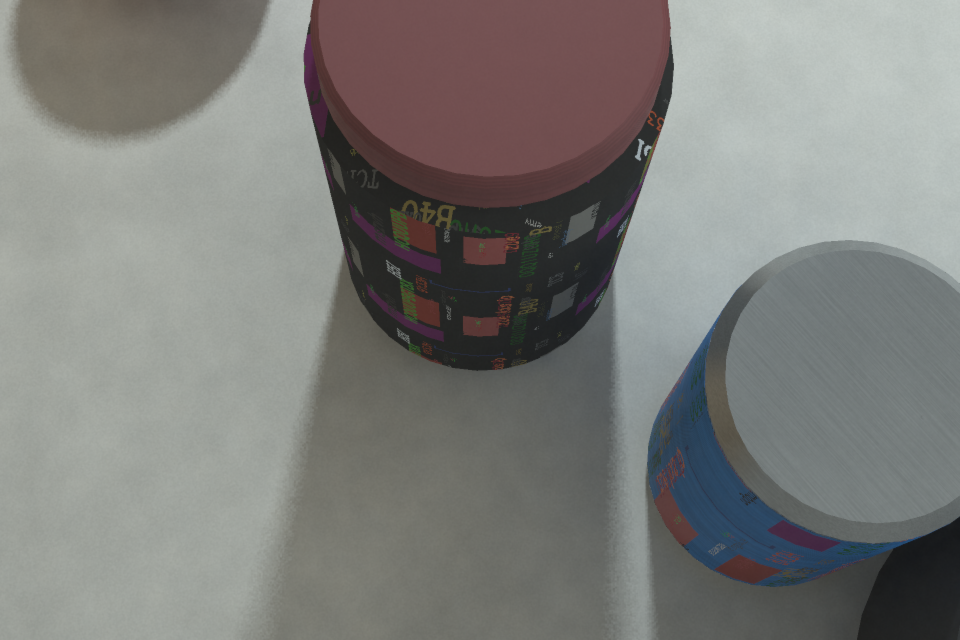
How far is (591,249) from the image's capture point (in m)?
0.338

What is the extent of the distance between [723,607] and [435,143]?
0.629 ft

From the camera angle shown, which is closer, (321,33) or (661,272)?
(321,33)

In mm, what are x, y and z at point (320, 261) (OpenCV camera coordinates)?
(-52, -19, 435)

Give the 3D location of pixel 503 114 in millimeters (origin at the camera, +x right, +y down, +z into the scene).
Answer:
(5, -45, 288)

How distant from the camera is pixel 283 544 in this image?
0.408 metres

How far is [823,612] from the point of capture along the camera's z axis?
404 millimetres

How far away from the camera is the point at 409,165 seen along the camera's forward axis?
0.937 feet

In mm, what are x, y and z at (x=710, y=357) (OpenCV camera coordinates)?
(55, 9, 316)

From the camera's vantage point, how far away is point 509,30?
11.57 inches

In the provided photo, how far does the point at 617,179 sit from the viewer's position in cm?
30.4

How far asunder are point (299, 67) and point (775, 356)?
0.215 meters

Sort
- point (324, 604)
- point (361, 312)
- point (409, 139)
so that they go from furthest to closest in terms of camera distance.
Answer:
point (361, 312) > point (324, 604) > point (409, 139)

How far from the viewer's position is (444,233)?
0.305 metres

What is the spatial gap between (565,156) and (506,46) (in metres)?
0.029

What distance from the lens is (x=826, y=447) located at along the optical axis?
1.007 feet

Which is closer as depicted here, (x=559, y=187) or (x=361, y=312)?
(x=559, y=187)

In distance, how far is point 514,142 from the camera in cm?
28.6

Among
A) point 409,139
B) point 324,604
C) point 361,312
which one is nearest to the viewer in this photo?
point 409,139

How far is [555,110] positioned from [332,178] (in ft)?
0.219

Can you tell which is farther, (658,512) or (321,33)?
(658,512)

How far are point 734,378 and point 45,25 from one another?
0.280 meters
